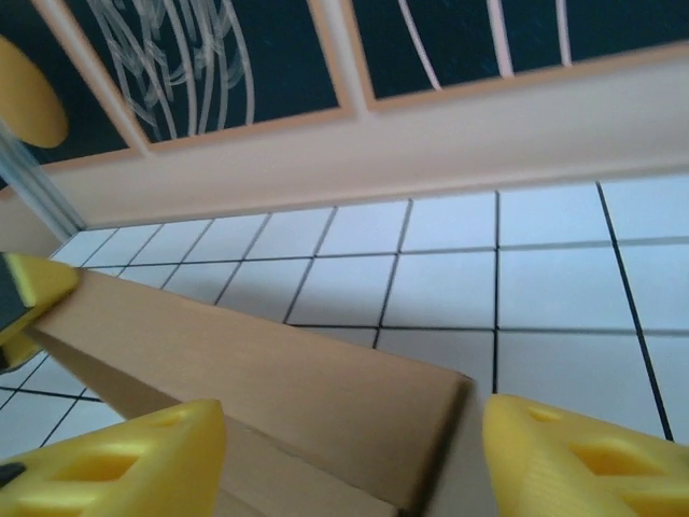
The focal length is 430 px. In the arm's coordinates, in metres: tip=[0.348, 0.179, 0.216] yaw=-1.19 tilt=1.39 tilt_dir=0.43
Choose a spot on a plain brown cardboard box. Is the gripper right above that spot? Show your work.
Plain brown cardboard box: at (340, 428)
Going straight down, the gripper lands at: (399, 505)
Error right in the picture ≈ -0.016 m
Error up in the picture ≈ 0.025 m
Picture right, in the arm's axes = (cos(yaw), sin(yaw)) = (cos(-1.19), sin(-1.19)) = (0.372, -0.928)
Picture up, in the arm's axes = (-sin(yaw), cos(yaw)) = (0.928, 0.372)
Move = error right * picture right + error up * picture up = -0.016 * (0.372, -0.928) + 0.025 * (0.928, 0.372) = (0.017, 0.024) m
New position = tip + move = (0.348, 0.179) + (0.017, 0.024) = (0.365, 0.203) m
Length of the move = sqrt(0.017^2 + 0.024^2) = 0.029 m
Lined up (within 0.02 m)? 0.029 >= 0.02, so no
